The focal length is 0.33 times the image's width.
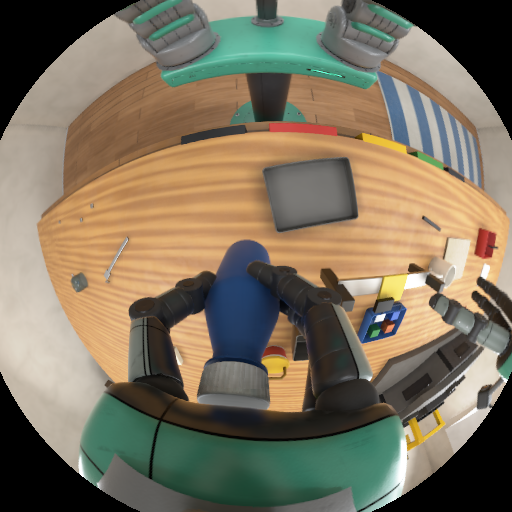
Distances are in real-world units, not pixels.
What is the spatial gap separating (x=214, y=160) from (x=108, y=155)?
5.544ft

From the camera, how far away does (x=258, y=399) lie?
1.90 inches

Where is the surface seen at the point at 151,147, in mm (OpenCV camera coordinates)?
(-353, -367, 413)

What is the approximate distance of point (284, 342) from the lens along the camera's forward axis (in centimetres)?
55.7

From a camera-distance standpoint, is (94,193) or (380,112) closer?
(94,193)

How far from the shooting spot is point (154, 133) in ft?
3.160

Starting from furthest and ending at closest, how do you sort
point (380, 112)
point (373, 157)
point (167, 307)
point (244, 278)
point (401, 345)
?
point (380, 112) > point (401, 345) > point (373, 157) > point (244, 278) > point (167, 307)

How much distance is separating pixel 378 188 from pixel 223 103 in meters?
1.224

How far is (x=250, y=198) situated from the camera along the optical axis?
0.404 metres

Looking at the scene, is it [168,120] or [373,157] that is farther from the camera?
[168,120]

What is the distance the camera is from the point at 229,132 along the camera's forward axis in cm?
34.7

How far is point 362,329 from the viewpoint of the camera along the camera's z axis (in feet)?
1.623

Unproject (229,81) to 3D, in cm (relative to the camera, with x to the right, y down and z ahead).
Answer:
(-20.6, -135.3, 79.8)

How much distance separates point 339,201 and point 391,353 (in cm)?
84.8

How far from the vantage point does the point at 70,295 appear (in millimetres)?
644

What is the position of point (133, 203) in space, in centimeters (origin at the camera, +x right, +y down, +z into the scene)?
(-38.9, -16.7, 42.2)

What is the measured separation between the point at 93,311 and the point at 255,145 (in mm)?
1180

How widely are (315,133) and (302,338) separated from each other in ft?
2.107

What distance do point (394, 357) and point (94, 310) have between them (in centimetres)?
173.3

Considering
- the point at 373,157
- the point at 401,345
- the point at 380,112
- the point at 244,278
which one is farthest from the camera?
the point at 380,112

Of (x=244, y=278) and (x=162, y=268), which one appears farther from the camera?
(x=162, y=268)

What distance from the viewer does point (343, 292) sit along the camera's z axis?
27.1cm

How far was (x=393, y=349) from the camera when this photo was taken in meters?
0.572
